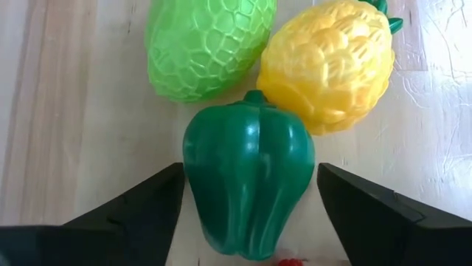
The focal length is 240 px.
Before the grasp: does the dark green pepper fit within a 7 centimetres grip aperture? Yes
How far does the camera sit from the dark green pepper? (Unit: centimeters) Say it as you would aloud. Seven centimetres
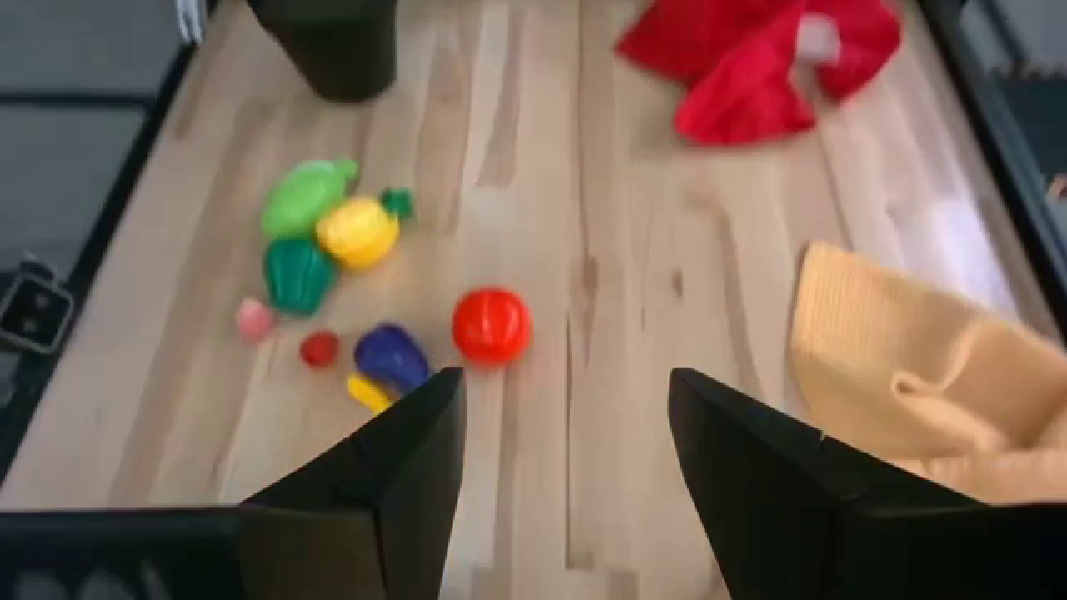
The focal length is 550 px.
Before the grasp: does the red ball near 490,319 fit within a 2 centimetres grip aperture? No
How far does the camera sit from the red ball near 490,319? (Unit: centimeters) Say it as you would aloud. Thirty-six centimetres
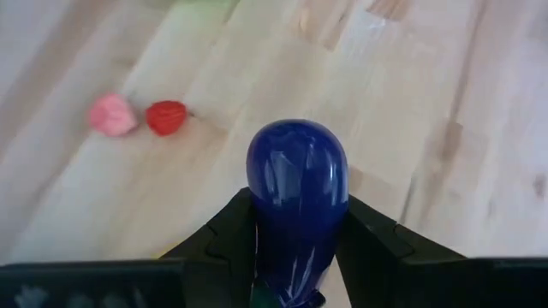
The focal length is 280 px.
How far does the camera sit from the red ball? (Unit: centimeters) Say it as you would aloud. Eighteen centimetres
